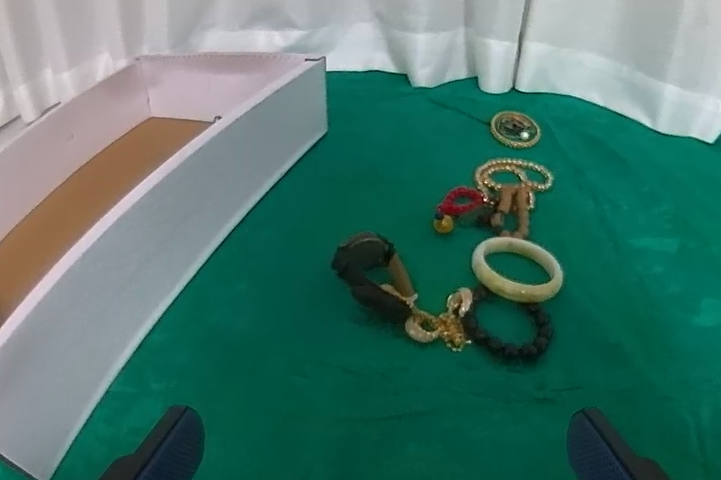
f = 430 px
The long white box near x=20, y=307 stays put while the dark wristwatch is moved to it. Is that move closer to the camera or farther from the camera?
closer
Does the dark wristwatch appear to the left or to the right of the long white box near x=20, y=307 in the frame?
right
